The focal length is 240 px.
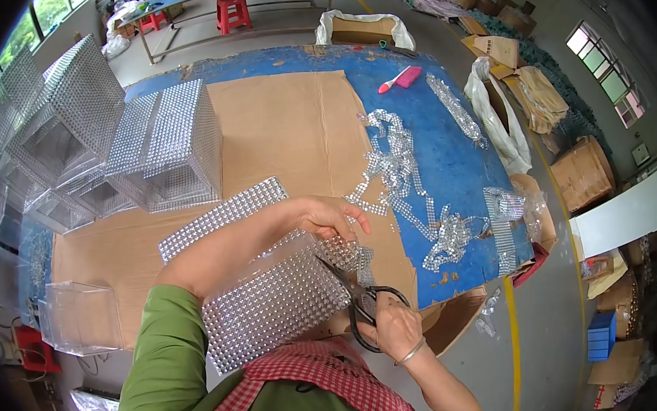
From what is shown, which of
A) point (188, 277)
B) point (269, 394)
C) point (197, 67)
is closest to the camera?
point (269, 394)

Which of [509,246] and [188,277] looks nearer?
[188,277]

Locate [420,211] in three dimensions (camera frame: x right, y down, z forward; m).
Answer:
(0.287, 0.019, 0.717)

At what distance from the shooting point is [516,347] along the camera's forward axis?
1.089 m

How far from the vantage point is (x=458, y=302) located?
110.9 cm

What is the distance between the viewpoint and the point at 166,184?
621 mm

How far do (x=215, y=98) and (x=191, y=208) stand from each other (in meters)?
0.429

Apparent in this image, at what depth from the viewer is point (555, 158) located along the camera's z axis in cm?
193.2

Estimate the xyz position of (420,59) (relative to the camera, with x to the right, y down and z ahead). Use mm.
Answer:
(482, -778, 1038)

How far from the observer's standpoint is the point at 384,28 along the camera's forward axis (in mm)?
1255

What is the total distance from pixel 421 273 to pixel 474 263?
0.701 feet

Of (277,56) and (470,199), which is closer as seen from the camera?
(470,199)

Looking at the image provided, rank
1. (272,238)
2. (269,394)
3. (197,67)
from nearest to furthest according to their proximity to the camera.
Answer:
(269,394) < (272,238) < (197,67)

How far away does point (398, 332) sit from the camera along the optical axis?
29.0 centimetres

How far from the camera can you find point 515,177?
2.871 feet

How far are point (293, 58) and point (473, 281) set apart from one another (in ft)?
3.649

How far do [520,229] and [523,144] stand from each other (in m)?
0.545

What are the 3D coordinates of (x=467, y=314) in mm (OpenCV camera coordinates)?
(743, 578, 1035)

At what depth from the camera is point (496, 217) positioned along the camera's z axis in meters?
0.724

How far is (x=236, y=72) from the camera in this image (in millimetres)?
841

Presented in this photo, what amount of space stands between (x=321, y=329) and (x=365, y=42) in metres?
1.493

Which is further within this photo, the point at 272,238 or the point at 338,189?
the point at 338,189

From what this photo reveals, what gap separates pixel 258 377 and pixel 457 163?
2.911 feet
